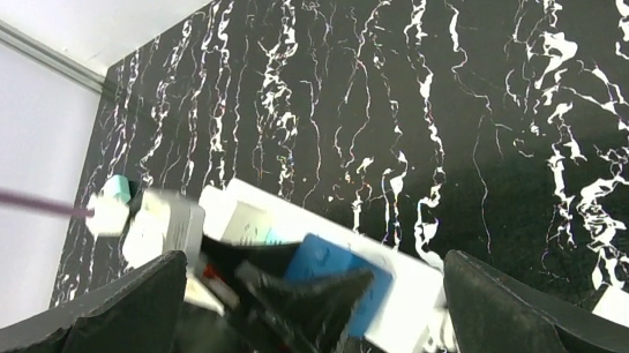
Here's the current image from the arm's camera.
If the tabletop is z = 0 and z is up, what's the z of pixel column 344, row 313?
It's 4.0 inches up.
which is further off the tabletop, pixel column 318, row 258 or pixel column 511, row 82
Pixel column 318, row 258 is higher.
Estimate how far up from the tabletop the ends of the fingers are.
The tips are 10.3 inches up.
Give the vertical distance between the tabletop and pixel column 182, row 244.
Its height is 9.0 inches.
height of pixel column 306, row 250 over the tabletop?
Its height is 3.6 inches.
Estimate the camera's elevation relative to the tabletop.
It's 14.9 inches up.
